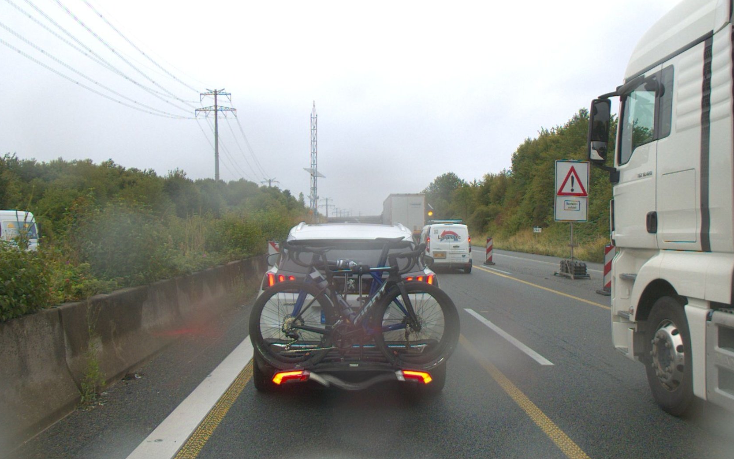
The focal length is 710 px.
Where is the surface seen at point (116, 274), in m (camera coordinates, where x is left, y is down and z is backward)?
(3.10, 0.54, -8.82)

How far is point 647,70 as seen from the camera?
694 cm

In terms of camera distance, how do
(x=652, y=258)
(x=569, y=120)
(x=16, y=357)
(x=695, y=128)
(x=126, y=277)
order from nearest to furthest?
1. (x=16, y=357)
2. (x=695, y=128)
3. (x=652, y=258)
4. (x=126, y=277)
5. (x=569, y=120)

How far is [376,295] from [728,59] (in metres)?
3.16

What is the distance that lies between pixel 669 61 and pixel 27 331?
573cm

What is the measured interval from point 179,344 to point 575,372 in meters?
5.03

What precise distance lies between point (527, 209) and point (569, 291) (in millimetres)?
59492

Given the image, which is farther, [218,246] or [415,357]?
[218,246]

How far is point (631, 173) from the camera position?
698 centimetres

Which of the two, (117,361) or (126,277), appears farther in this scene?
(126,277)

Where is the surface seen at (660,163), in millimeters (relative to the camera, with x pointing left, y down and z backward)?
(-2614, -560, -6331)

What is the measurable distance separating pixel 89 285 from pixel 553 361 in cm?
528

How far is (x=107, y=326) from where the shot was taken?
23.7 feet

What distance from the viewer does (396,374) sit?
543 cm

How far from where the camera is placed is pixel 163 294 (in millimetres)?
9419

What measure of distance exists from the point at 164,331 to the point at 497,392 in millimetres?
4469

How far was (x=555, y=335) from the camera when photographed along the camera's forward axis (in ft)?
34.5

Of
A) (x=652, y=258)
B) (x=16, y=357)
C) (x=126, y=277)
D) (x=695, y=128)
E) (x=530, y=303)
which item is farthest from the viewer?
(x=530, y=303)

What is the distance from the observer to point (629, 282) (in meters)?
7.08

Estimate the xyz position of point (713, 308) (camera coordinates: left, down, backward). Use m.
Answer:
(-2.61, 0.56, -5.34)

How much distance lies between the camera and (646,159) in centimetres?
659

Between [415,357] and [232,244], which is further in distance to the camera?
[232,244]

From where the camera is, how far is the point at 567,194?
24.5 m
